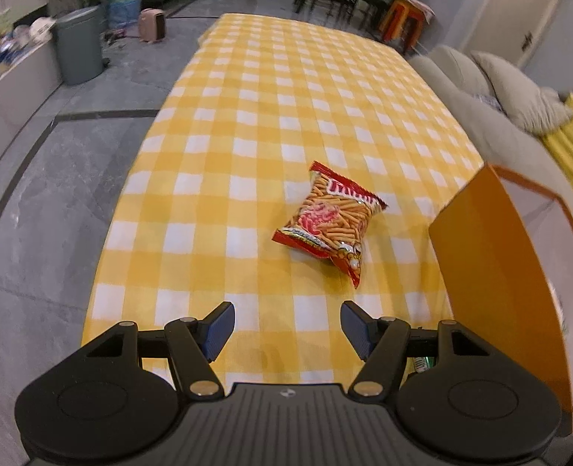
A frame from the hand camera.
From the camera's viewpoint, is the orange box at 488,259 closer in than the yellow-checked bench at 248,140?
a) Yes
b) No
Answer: a
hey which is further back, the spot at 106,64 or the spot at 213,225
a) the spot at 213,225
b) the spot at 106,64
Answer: b
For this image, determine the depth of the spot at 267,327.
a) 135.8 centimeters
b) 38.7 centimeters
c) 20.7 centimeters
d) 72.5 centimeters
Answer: c
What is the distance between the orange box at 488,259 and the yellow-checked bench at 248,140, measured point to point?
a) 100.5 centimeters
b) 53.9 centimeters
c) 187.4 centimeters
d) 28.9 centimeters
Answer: d
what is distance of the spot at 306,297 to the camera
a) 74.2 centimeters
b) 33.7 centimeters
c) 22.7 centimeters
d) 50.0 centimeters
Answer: c
